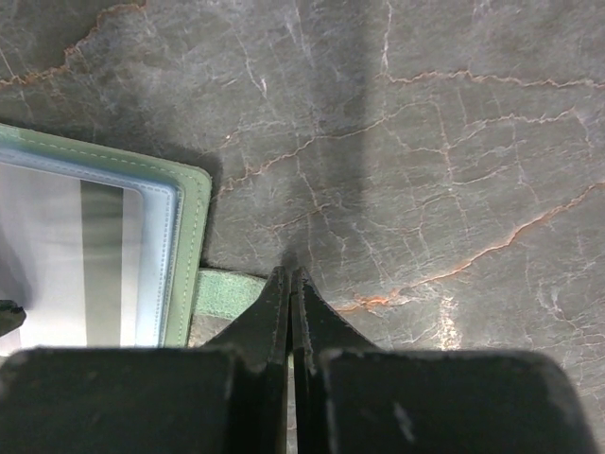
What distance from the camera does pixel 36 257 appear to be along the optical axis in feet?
0.455

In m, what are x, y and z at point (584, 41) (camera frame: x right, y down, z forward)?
(0.082, -0.054, 0.119)

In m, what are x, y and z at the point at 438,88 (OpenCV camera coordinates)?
(0.041, -0.042, 0.124)

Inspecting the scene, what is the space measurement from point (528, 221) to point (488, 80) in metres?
0.056

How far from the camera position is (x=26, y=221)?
133 millimetres

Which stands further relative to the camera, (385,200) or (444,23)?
(385,200)

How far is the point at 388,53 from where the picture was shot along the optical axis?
118mm

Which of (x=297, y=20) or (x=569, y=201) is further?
(x=569, y=201)

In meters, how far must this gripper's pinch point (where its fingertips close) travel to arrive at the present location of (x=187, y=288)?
0.039

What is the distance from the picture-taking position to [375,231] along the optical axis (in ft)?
0.488

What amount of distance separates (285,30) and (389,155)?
50 millimetres

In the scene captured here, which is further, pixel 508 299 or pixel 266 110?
pixel 508 299

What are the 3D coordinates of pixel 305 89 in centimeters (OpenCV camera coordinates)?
(0.1, -4.1, 12.2)

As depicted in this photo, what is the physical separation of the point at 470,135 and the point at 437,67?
25mm

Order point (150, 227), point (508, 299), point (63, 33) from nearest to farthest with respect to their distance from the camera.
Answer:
1. point (63, 33)
2. point (150, 227)
3. point (508, 299)

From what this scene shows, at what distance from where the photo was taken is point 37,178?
126mm

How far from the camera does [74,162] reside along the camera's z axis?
0.414 ft

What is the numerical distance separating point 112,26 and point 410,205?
107 mm

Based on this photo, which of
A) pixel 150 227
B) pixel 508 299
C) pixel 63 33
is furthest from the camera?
pixel 508 299

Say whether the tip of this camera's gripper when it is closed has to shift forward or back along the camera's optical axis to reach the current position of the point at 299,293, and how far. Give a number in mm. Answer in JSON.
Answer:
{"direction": "back", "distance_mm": 35}

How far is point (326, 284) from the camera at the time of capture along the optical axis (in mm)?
160

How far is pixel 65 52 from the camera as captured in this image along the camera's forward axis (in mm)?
114

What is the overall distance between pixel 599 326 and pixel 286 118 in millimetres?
164

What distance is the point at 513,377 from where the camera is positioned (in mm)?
33

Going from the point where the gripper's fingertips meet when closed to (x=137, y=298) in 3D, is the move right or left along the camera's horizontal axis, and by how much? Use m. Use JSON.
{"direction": "left", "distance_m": 0.057}

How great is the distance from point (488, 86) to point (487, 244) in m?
0.059

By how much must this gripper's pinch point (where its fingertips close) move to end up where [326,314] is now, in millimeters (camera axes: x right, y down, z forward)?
(10, 4, -51)
